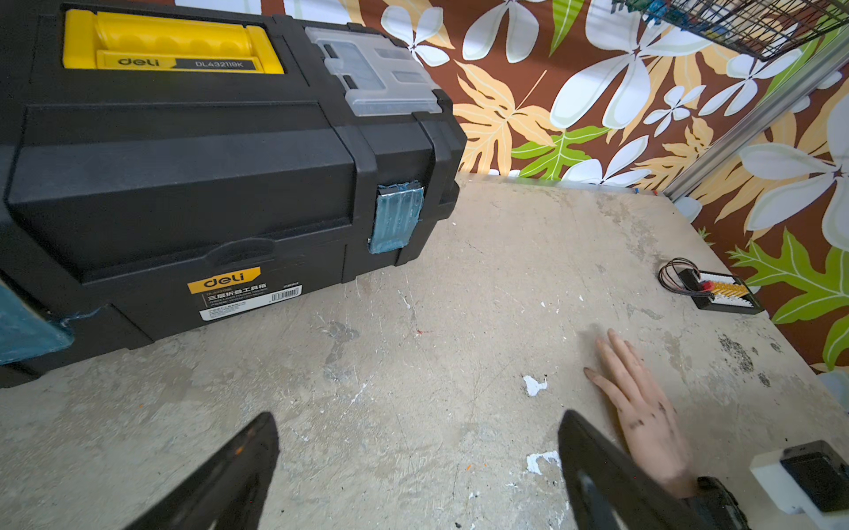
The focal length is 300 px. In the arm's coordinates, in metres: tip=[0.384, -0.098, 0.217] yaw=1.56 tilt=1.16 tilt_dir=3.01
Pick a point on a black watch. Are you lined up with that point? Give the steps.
Black watch: at (714, 505)
Where the gripper would land if lowered straight down: (356, 481)
Offset right in the image ≈ 0.304 m
Offset up in the image ≈ -0.014 m
Image right, in the arm's axes = (cos(yaw), sin(yaw)) = (cos(1.56), sin(1.56)) = (0.011, 1.000)
Image up, in the arm's axes = (-sin(yaw), cos(yaw)) = (-1.000, 0.011)
Move = offset right × image right + offset up × image up = 0.304 × (0.011, 1.000) + (-0.014) × (-1.000, 0.011) = (0.017, 0.304) m
New position = tip + move = (0.384, -0.098) + (0.017, 0.304) = (0.401, 0.206) m
Distance to move = √(0.017² + 0.304²) = 0.304 m
Lined up (within 0.02 m)? 0.304 ≥ 0.02, so no
